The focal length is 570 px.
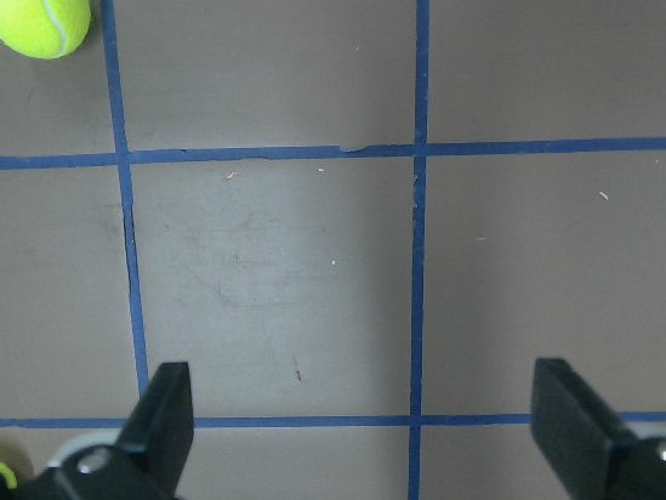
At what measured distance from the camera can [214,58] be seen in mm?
429

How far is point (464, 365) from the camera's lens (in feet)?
1.620

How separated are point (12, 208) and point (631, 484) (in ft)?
1.591

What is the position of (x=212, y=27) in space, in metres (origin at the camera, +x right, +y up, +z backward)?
(-0.091, 0.169, -0.423)

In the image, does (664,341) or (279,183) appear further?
(664,341)

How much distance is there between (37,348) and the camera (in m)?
0.490

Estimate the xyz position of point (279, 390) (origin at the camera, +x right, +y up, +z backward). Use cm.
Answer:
(-4.7, -12.2, -50.0)

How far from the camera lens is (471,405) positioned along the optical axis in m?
0.503

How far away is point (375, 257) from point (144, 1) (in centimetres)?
26.7

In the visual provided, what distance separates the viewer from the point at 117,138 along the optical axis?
0.444 m

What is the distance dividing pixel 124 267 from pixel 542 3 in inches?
15.32

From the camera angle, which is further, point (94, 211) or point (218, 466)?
point (218, 466)

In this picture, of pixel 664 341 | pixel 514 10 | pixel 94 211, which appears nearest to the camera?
pixel 514 10

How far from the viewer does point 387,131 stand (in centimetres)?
44.3

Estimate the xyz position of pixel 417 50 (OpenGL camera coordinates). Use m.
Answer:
(0.064, 0.152, -0.428)

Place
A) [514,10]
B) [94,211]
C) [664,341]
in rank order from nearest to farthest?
[514,10]
[94,211]
[664,341]

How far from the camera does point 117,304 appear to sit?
0.479 meters

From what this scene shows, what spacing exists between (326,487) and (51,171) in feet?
1.194

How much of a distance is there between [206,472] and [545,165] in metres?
0.397

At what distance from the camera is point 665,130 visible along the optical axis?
1.457 ft

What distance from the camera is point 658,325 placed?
0.485 m

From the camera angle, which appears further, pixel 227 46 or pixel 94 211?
pixel 94 211

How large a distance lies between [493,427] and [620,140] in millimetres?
265
